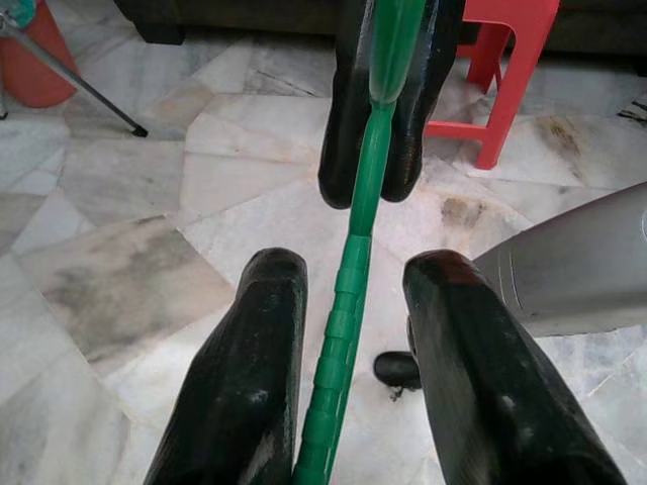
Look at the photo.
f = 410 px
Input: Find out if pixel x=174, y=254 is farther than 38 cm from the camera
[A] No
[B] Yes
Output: [B]
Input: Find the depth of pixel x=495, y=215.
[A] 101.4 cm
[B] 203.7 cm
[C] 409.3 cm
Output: [A]
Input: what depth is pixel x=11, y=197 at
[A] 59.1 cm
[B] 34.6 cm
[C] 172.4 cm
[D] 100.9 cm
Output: [D]
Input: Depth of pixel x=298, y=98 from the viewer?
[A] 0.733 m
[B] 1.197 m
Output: [B]
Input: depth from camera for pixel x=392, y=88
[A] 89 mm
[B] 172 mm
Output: [A]
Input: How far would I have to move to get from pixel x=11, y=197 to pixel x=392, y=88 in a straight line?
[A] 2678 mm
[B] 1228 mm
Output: [B]
